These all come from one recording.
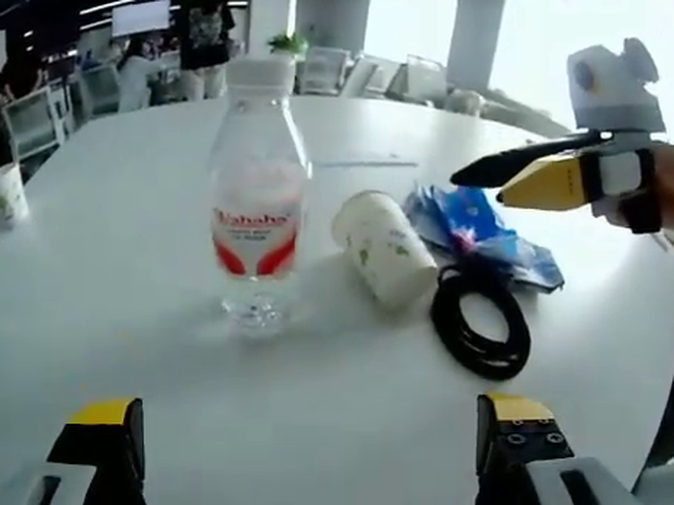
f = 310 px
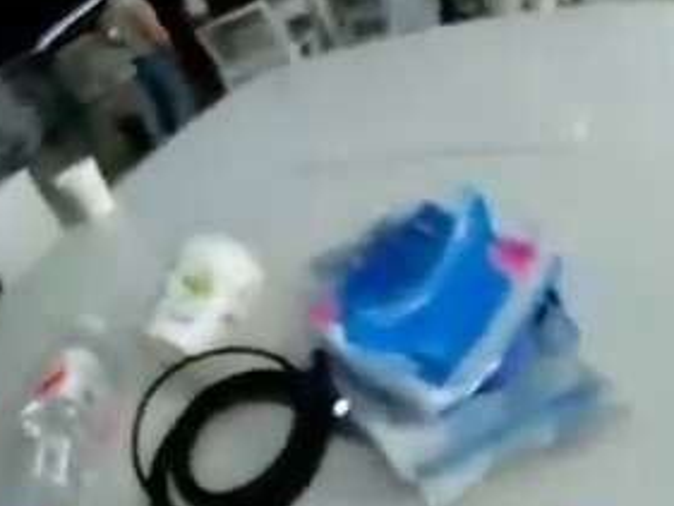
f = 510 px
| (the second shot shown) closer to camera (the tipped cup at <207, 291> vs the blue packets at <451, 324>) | The blue packets |
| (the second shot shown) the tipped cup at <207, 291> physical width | 55 mm |
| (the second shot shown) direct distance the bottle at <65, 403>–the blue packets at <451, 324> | 234 mm |
